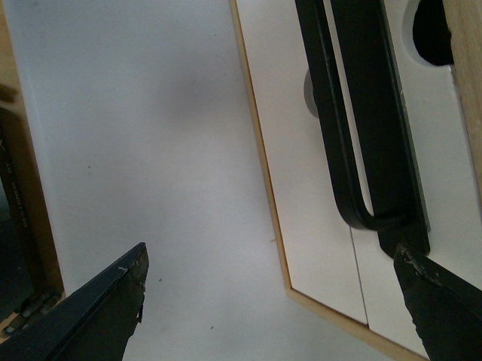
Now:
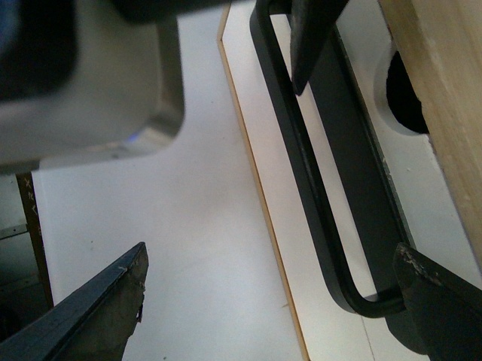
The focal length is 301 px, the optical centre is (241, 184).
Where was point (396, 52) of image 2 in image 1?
out of view
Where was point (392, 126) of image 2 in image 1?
[415, 58]
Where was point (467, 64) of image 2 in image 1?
out of view
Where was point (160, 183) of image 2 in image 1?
[159, 113]
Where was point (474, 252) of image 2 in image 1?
[475, 172]
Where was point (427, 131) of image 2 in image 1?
[451, 63]
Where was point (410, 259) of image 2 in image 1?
on the gripper
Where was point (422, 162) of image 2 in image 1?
[440, 93]
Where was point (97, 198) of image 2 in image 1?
[94, 123]
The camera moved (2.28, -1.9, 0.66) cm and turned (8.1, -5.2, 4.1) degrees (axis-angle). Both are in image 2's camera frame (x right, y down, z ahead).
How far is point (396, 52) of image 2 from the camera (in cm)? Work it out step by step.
In image 1: out of view, so can't triangulate
Depth: about 12.0 cm
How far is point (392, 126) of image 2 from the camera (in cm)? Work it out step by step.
In image 1: (415, 58)
Lens distortion: small
With the camera's turn undone = (415, 58) rotated by (-8.1, 5.2, -4.1) degrees = (435, 87)
Shift in x = 435 - 392 = 43 px
Pixels from centre = 435 - 241 = 194 px
Depth = (focal length * move right - pixels from centre * move ahead) / shift = (301 * 2.28 - 194 * 0.66) / 43 = (686.28 - 128.04) / 43 = 558.24 / 43 = 13.0 cm
